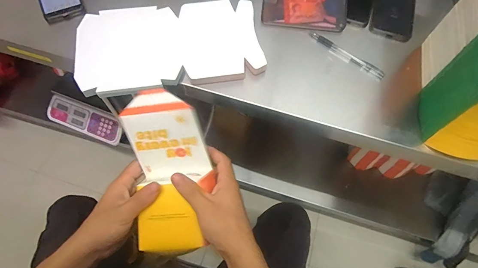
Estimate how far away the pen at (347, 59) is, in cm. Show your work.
Edges: (308, 34), (383, 77)
Real size across the line of sight ~ 16.3 cm
Apparent size = sqrt((383 - 308)**2 + (77 - 34)**2) = 86 px
Focal length ~ 300 px
Depth = focal length * real size / apparent size = 300 * 16.3 / 86 = 56.9 cm
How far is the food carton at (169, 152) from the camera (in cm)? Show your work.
Edges: (156, 88), (182, 252)
Real size across the line of sight ~ 23.6 cm
Apparent size = sqrt((182 - 156)**2 + (252 - 88)**2) = 166 px
Depth = focal length * real size / apparent size = 300 * 23.6 / 166 = 42.7 cm
